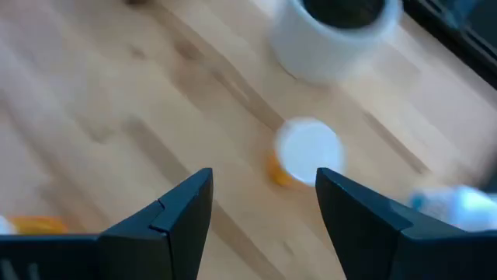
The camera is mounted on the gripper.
- How much approach distance remains between the fingertips and the white cap @ column 309, row 148?
- 50 millimeters.
- Must the end effector translate rightward to align with the white cap @ column 309, row 148? Yes or no?
- Yes.
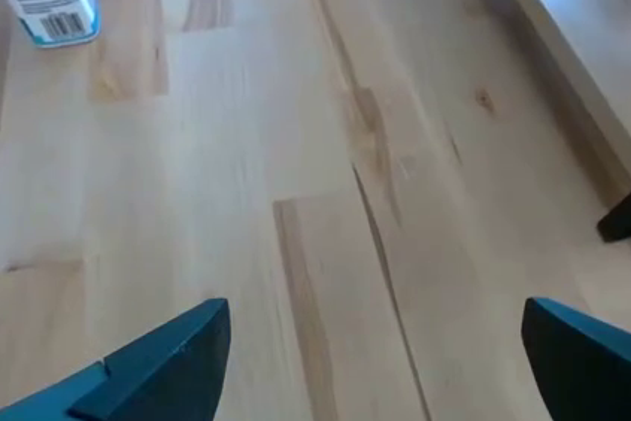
- How much approach distance remains between the fingertips and the bottle @ column 52, row 0?
- 187 millimeters.
- Must the end effector translate rightward to align with the bottle @ column 52, row 0? Yes or no?
- No.
